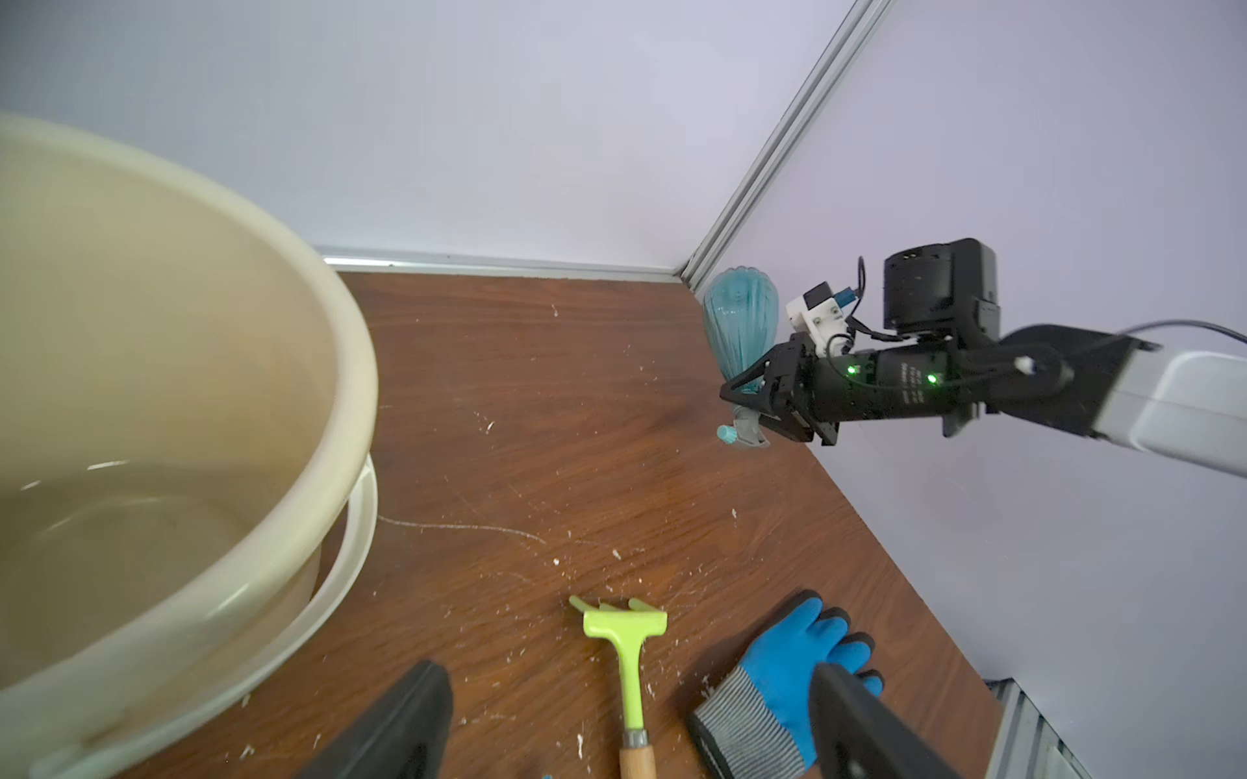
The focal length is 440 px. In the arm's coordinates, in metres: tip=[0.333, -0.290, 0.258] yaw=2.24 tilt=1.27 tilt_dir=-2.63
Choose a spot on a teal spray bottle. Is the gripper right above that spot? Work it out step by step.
Teal spray bottle: at (739, 324)
Going straight down, the gripper lands: below the image
Offset right in the image ≈ 0.188 m
Offset up in the image ≈ 0.362 m
Image right, in the arm's axes = (cos(yaw), sin(yaw)) = (cos(2.24), sin(2.24)) = (-0.620, 0.784)
Image up, in the arm's axes = (-sin(yaw), cos(yaw)) = (-0.784, -0.620)
Move = offset right × image right + offset up × image up = 0.188 × (-0.620, 0.784) + 0.362 × (-0.784, -0.620) = (-0.400, -0.077) m
Goal = tip + move = (0.333, -0.290) + (-0.400, -0.077) = (-0.067, -0.367) m
Distance to move = √((-0.400)² + (-0.077)²) = 0.407 m
Lined up (within 0.02 m)? 0.407 ≥ 0.02, so no
